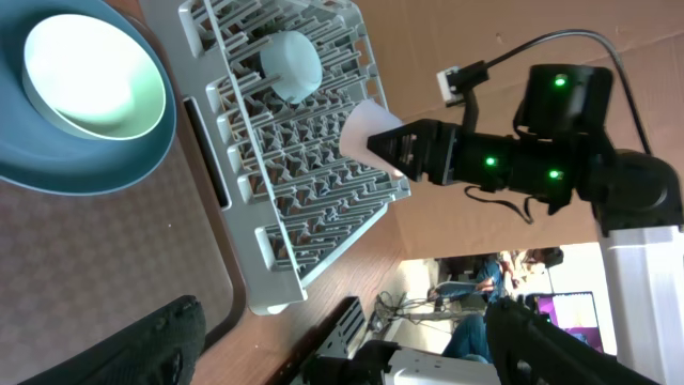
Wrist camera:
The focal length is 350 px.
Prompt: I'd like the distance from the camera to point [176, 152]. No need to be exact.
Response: 17 in

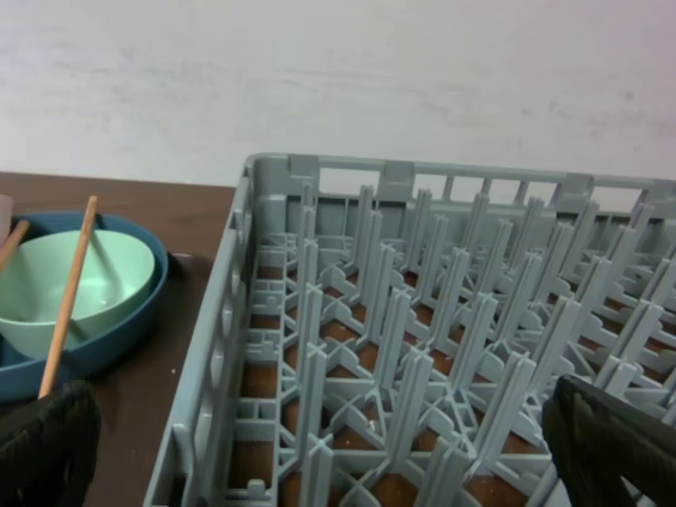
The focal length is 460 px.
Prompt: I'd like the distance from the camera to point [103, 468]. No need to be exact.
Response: 10 in

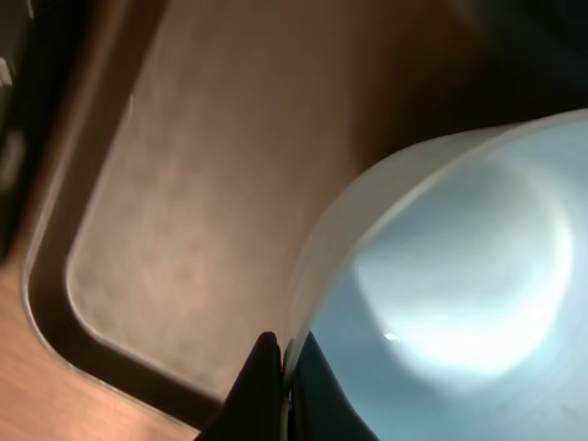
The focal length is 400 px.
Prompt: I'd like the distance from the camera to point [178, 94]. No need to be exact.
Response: 7 in

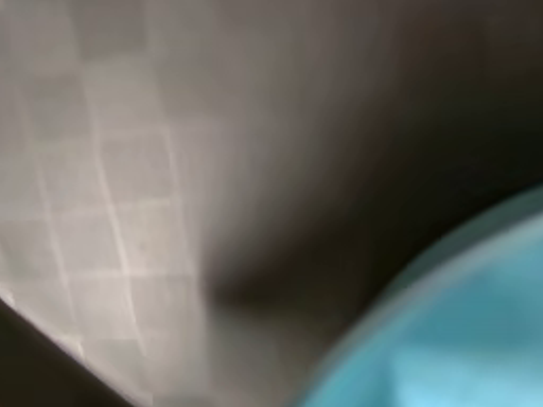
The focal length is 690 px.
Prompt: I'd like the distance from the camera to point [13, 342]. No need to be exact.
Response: 5 in

